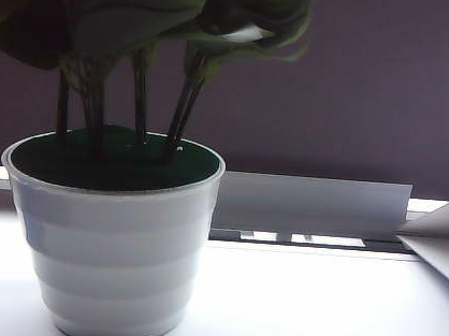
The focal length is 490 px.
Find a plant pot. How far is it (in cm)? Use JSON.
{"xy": [114, 251], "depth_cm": 32.4}
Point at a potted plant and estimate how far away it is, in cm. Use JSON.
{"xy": [116, 200], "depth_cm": 30.2}
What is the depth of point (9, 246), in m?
0.505
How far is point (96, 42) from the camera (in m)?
0.273
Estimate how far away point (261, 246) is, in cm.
55.8
